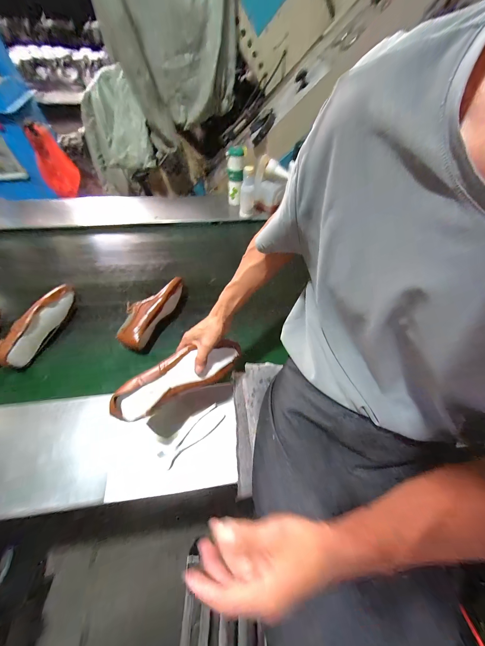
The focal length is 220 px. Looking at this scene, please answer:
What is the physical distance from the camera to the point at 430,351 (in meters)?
0.230

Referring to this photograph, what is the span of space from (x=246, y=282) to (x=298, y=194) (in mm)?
218

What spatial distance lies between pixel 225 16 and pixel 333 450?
5.377 feet

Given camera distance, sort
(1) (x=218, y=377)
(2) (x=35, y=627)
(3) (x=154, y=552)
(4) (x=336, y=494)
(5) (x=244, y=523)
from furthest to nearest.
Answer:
(3) (x=154, y=552) > (2) (x=35, y=627) > (1) (x=218, y=377) > (4) (x=336, y=494) > (5) (x=244, y=523)

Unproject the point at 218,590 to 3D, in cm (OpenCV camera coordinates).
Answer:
(-2.5, 28.1, 23.4)

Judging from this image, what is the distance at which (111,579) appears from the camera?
93.9 centimetres

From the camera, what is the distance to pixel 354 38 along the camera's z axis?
895 mm

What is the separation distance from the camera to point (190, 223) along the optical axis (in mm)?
1008

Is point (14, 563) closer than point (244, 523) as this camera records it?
No

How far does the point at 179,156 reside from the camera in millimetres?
1187

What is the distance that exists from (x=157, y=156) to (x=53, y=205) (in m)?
0.554

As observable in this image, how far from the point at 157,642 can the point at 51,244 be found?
1608 millimetres

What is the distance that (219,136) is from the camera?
1176 millimetres

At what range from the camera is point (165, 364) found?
0.455 meters

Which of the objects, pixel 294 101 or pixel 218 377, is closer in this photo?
pixel 218 377

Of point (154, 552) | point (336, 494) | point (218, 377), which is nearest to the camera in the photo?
point (336, 494)

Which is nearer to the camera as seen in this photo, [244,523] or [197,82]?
[244,523]

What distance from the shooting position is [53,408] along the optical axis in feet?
1.839

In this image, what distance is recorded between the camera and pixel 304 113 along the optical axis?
1.014 m

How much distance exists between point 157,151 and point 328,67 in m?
0.843

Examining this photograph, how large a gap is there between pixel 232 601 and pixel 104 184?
6.752 feet

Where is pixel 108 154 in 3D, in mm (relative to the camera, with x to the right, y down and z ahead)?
(-782, -985, 1307)

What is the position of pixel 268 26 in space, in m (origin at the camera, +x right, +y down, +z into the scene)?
(0.124, -1.404, 1.056)
